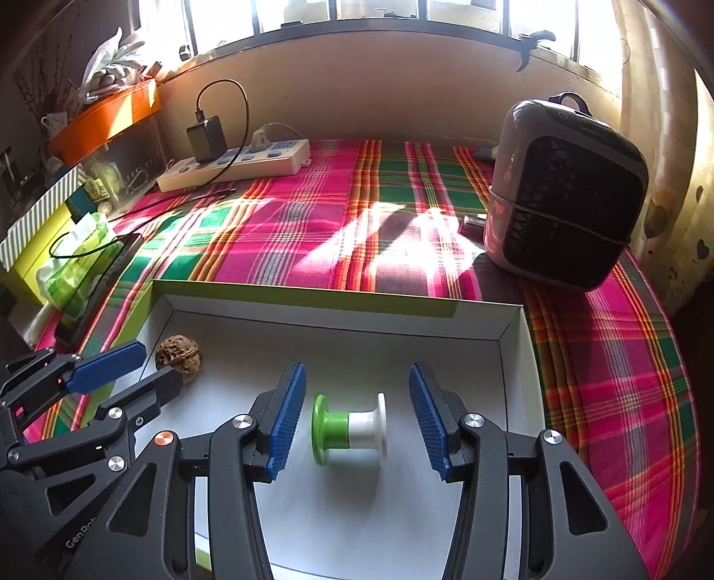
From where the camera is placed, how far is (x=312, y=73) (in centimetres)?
33.5

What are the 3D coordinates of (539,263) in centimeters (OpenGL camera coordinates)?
(13.1, 2.6, -16.2)

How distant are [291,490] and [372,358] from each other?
8.6cm

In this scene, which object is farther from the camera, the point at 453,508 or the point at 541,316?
the point at 541,316

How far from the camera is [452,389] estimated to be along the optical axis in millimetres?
138

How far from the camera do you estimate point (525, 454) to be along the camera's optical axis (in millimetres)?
62

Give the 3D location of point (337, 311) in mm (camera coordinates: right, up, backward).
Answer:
(-10, -7, -152)

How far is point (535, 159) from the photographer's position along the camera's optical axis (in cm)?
11.8

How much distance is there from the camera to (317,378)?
147mm

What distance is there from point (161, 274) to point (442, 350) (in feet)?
0.814

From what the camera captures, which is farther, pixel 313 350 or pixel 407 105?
pixel 407 105

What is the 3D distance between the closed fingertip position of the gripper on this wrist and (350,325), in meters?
0.037

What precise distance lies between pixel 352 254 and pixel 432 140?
1.052 feet

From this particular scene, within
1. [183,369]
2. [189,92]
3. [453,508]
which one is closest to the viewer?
[453,508]

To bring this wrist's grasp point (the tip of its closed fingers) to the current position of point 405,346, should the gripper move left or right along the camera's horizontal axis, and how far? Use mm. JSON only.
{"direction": "right", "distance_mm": 28}

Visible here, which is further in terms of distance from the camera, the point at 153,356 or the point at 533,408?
the point at 153,356

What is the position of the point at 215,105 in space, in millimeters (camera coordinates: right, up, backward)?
(-264, 369, -375)

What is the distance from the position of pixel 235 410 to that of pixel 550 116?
9.72 inches

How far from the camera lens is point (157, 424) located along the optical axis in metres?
0.127

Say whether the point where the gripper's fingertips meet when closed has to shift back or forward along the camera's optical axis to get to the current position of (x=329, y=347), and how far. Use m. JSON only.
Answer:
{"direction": "forward", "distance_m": 0.029}

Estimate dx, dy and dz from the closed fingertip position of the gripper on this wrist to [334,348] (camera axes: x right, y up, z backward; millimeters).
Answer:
(-13, 8, -29)

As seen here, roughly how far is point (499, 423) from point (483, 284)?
4.01 inches

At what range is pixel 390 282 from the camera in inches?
7.52

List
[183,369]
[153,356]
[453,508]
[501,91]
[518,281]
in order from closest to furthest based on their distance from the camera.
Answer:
[453,508]
[183,369]
[153,356]
[518,281]
[501,91]

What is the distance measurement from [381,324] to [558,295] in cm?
14.9

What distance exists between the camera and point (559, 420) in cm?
11.7

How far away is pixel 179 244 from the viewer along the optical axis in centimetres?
24.1
